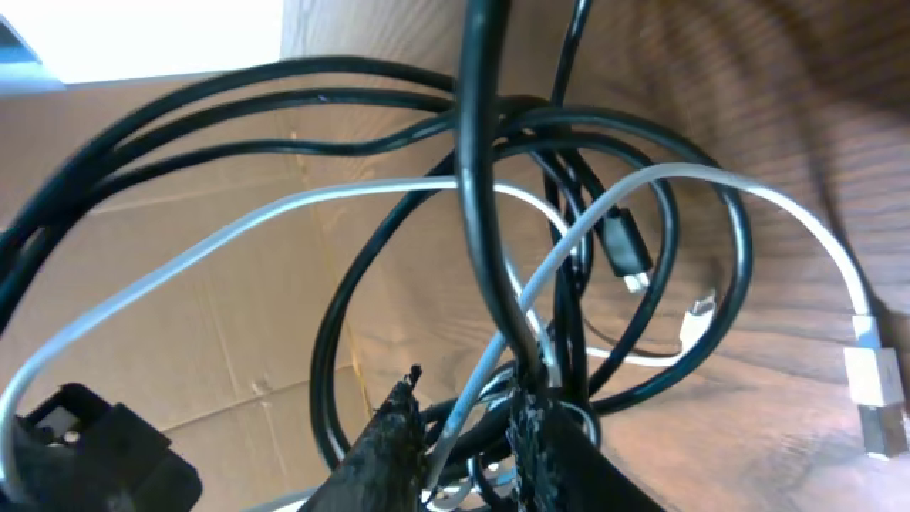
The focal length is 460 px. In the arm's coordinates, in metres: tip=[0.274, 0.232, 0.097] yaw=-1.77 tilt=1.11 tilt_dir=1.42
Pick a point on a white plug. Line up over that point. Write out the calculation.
White plug: at (869, 384)
Where the gripper would land: (781, 298)
Gap right in the image ~ 0.027 m
Gap up in the image ~ -0.012 m
Image right, in the arm's axes = (cos(yaw), sin(yaw)) = (cos(-1.77), sin(-1.77)) = (-0.198, -0.980)
Image up, in the arm's axes = (-sin(yaw), cos(yaw)) = (0.980, -0.198)
Move = gap right * image right + gap up * image up = 0.027 * (-0.198, -0.980) + (-0.012) * (0.980, -0.198) = (-0.017, -0.024) m
New position = tip + move = (0.274, 0.232) + (-0.017, -0.024) = (0.257, 0.208) m
Length of the move = sqrt((-0.017)**2 + (-0.024)**2) = 0.029 m
Already lined up (within 0.02 m)? 0.029 >= 0.02, so no
